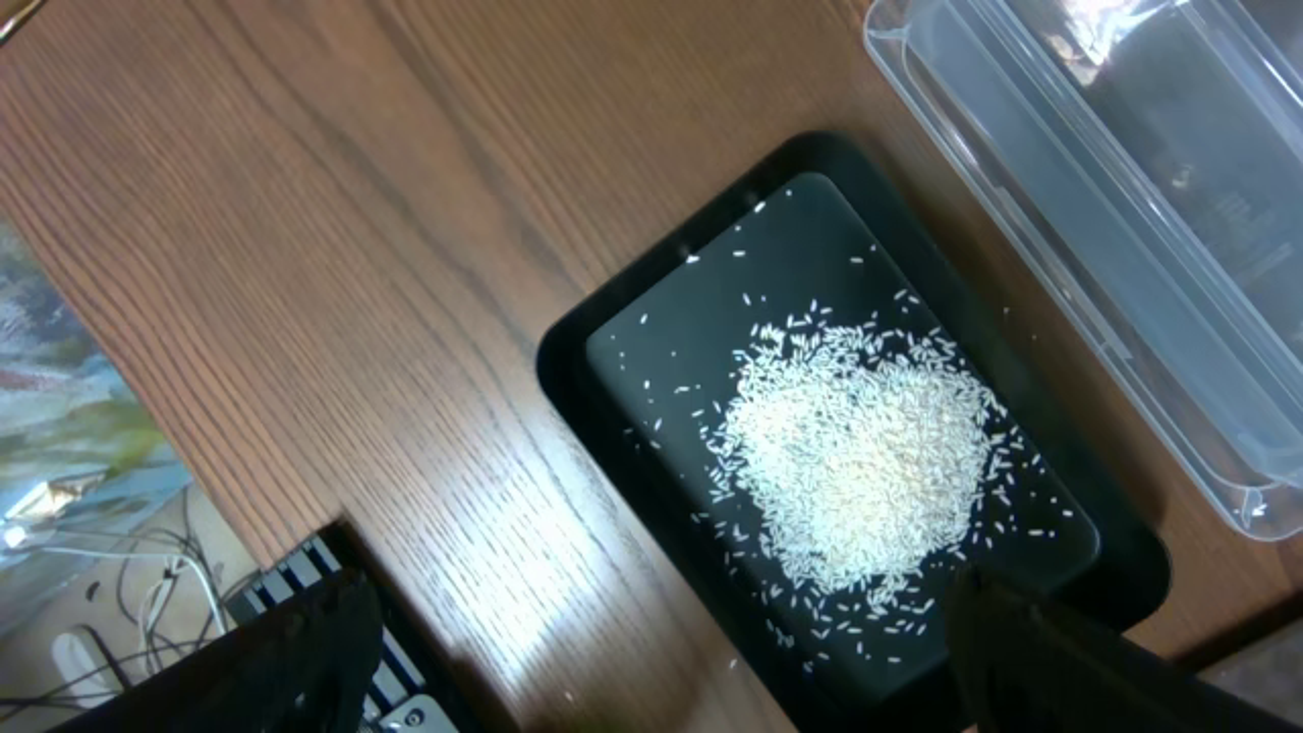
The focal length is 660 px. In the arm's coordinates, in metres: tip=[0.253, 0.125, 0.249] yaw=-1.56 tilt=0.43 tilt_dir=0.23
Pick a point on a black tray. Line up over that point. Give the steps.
Black tray: pixel (807, 235)
Going straight down, the gripper lands at: (701, 411)
Offset right in the picture ≈ 0.054 m
Offset up in the picture ≈ 0.092 m
Picture right, in the arm's axes = (cos(yaw), sin(yaw)) = (cos(-1.56), sin(-1.56)) = (0.011, -1.000)
Picture up, in the arm's axes = (-sin(yaw), cos(yaw)) = (1.000, 0.011)
Move = offset right × picture right + offset up × picture up = 0.054 × (0.011, -1.000) + 0.092 × (1.000, 0.011) = (0.093, -0.053) m
Goal = tip + move = (0.253, 0.125) + (0.093, -0.053) = (0.346, 0.072) m
Length of the move = √(0.093² + (-0.053)²) = 0.107 m
Already lined up (within 0.02 m)? 0.107 ≥ 0.02, so no
